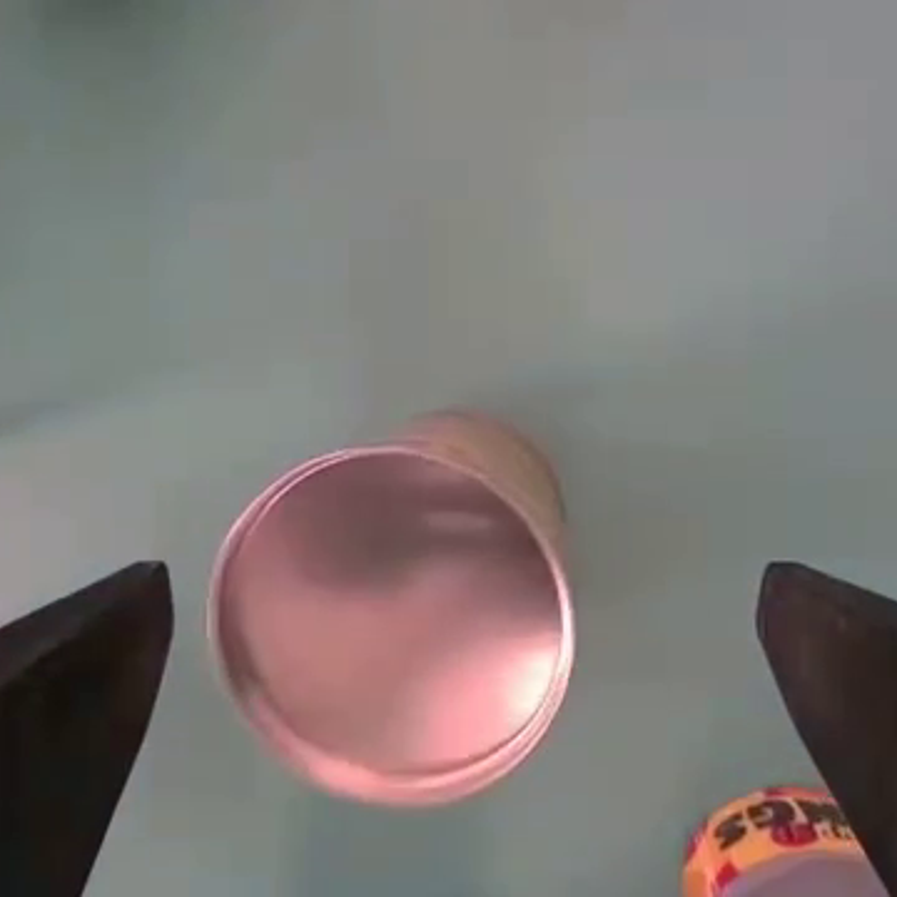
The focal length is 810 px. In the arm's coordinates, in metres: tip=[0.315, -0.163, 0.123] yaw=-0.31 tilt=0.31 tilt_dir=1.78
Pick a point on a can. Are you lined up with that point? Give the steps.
Can: at (392, 634)
Going straight down, the gripper lands at: (490, 528)
Error right in the picture ≈ -0.019 m
Error up in the picture ≈ -0.021 m
Picture right, in the arm's axes = (cos(yaw), sin(yaw)) = (cos(-0.31), sin(-0.31)) = (0.952, -0.305)
Picture up, in the arm's axes = (-sin(yaw), cos(yaw)) = (0.305, 0.952)
Move = error right × picture right + error up × picture up = -0.019 × (0.952, -0.305) + (-0.021) × (0.305, 0.952) = (-0.024, -0.014) m
Goal = tip + move = (0.315, -0.163) + (-0.024, -0.014) = (0.291, -0.177) m
Length of the move = √((-0.024)² + (-0.014)²) = 0.028 m
Lined up (within 0.02 m)? 0.028 ≥ 0.02, so no
